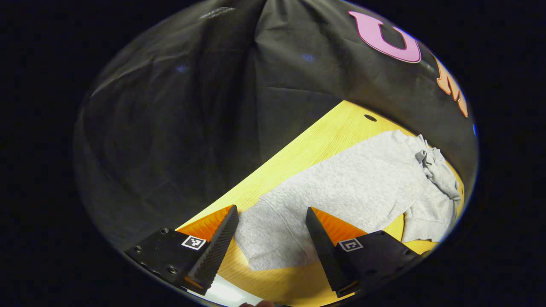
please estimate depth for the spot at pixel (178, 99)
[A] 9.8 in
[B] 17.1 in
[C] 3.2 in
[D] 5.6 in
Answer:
A
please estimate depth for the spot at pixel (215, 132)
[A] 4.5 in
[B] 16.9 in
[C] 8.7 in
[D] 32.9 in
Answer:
B
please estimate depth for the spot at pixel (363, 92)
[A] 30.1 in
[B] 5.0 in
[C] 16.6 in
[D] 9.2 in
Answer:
C
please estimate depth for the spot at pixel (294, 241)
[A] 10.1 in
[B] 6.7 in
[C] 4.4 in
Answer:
C
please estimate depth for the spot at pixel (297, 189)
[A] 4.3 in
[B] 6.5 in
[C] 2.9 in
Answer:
B
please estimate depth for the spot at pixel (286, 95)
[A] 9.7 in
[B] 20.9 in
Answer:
B
